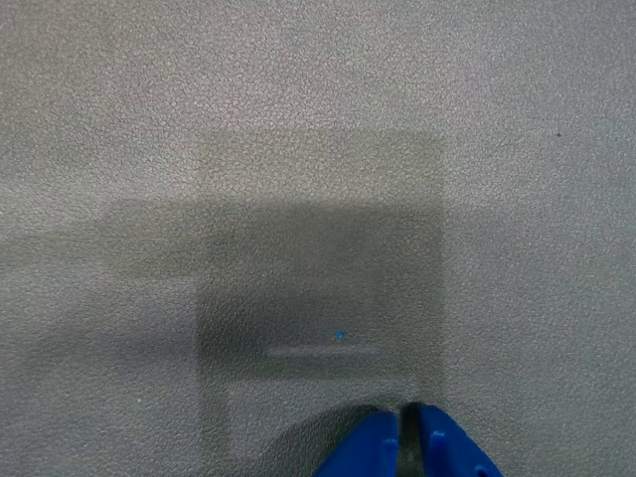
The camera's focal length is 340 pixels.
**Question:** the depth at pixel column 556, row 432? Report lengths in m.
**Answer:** 0.048 m

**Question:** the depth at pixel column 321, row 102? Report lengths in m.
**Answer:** 0.045 m

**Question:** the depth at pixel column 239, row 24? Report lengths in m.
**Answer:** 0.044 m

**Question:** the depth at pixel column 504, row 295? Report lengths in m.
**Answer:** 0.047 m

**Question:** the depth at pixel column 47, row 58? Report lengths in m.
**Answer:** 0.042 m

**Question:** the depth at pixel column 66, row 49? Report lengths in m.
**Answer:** 0.042 m

